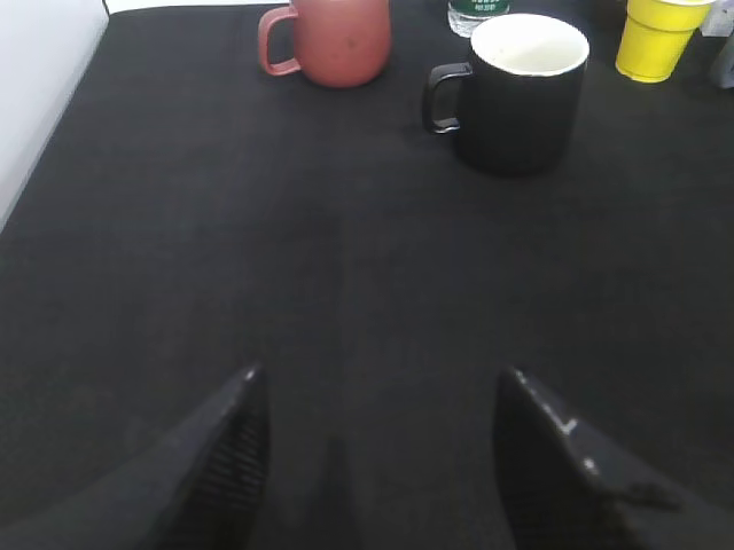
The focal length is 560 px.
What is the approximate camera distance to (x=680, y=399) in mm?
306

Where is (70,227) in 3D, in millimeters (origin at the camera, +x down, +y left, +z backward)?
(-20, 209, -402)

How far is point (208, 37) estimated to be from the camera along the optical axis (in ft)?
1.887

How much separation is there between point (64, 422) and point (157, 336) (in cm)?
6.5

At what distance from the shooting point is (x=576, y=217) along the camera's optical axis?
1.305ft

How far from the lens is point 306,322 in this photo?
34.3cm

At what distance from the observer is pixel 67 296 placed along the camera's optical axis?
36.1cm

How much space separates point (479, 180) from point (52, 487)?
1.079 ft

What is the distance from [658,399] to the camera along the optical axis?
30.6 cm

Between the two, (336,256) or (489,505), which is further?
(336,256)

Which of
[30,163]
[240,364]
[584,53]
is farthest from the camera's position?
[30,163]

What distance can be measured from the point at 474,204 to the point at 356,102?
0.158 meters

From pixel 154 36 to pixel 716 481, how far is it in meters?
0.593

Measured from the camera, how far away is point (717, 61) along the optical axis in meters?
0.465

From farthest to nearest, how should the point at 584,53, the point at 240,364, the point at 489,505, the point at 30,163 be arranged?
the point at 30,163, the point at 584,53, the point at 240,364, the point at 489,505

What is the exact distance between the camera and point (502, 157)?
1.372 feet

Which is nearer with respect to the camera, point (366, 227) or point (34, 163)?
point (366, 227)

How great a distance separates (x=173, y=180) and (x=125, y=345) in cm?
14.7

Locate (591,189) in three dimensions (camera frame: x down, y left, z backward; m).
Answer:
(-0.049, -0.164, -0.416)

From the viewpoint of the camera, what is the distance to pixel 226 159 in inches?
17.62

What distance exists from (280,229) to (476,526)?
0.736ft

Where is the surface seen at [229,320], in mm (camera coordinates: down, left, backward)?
(39, 84, -345)

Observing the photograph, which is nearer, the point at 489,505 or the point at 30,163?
the point at 489,505
